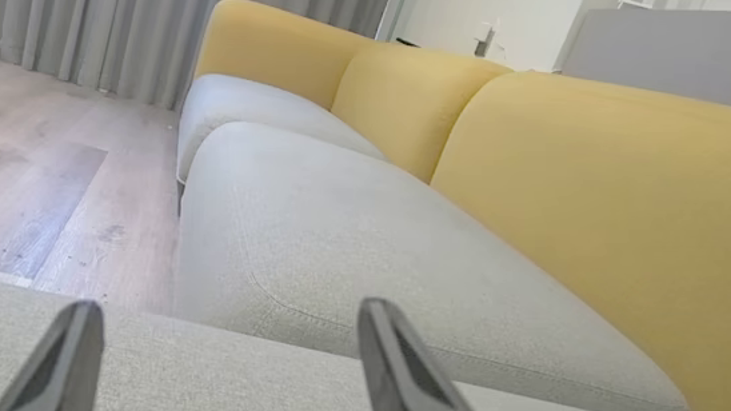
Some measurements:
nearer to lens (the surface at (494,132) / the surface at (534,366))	the surface at (534,366)
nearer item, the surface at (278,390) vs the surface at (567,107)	the surface at (278,390)
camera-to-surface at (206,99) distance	2.08 meters
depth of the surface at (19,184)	1.62 meters
